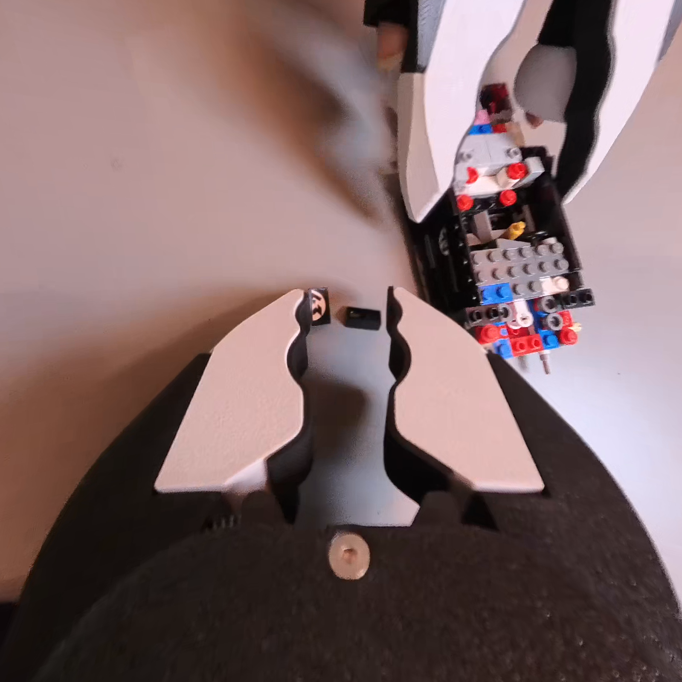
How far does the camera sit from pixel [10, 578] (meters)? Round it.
0.13m

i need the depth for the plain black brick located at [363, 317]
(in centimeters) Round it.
16cm

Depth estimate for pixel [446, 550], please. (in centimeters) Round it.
5cm

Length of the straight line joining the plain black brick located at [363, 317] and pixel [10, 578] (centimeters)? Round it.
16cm

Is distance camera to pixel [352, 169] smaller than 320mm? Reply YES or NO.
YES

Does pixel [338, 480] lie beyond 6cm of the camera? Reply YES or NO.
YES

